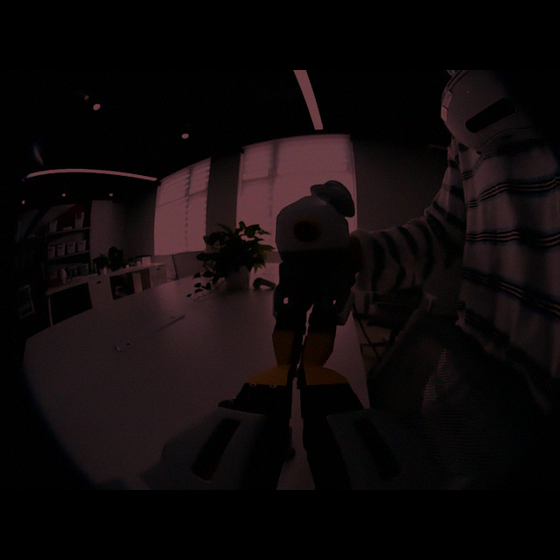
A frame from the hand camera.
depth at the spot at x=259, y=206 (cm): 259
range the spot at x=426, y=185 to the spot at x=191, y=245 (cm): 410
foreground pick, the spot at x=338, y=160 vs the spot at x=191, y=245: spot at x=338, y=160
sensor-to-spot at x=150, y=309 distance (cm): 60
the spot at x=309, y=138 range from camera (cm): 217
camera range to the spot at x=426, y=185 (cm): 186
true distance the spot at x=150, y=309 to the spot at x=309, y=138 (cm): 292
